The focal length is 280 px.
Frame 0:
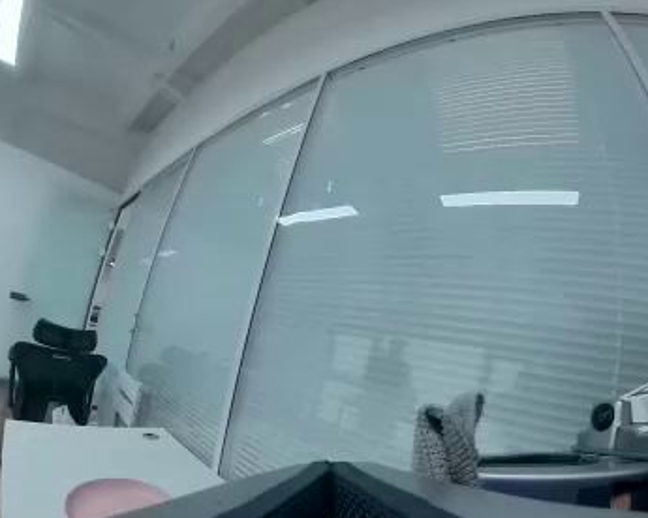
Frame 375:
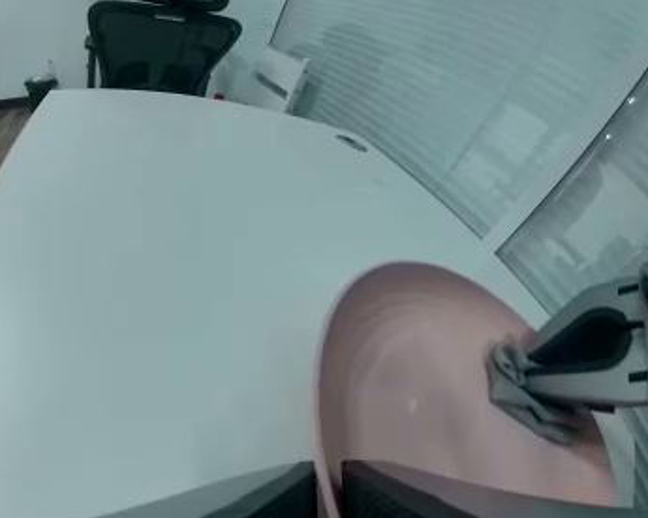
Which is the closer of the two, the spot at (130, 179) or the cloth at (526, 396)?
the cloth at (526, 396)
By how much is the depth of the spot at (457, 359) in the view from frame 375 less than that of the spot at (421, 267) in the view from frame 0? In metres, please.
0.453 m
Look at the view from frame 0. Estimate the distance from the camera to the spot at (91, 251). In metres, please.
2.793 m
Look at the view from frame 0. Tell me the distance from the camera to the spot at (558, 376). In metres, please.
0.384 m
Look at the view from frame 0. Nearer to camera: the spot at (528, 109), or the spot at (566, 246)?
the spot at (566, 246)
